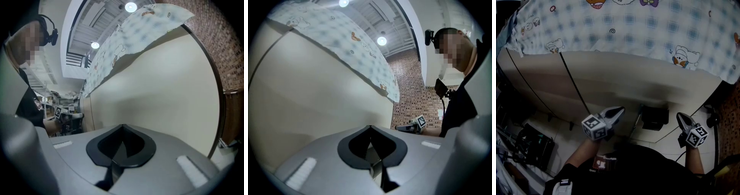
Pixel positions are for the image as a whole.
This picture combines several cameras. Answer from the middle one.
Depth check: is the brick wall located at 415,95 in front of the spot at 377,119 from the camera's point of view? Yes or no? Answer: no
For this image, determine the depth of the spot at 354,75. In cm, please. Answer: 27.0 cm
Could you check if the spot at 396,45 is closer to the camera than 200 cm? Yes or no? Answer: no
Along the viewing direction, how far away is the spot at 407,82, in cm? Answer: 219.0 cm
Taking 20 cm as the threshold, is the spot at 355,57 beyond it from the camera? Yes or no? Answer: yes
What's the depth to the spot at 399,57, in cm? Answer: 297.5 cm
